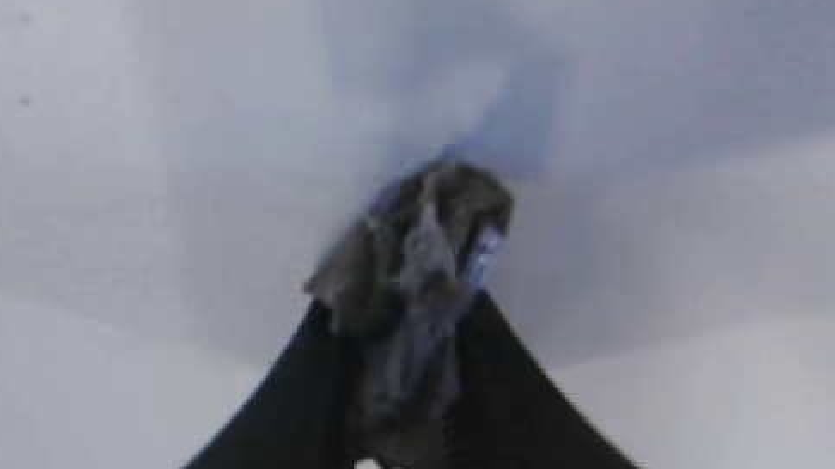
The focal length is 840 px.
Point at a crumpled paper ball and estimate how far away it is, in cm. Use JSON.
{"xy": [416, 275], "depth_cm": 10.0}
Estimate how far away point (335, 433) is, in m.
0.088
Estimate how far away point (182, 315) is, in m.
0.120
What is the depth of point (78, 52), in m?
0.099
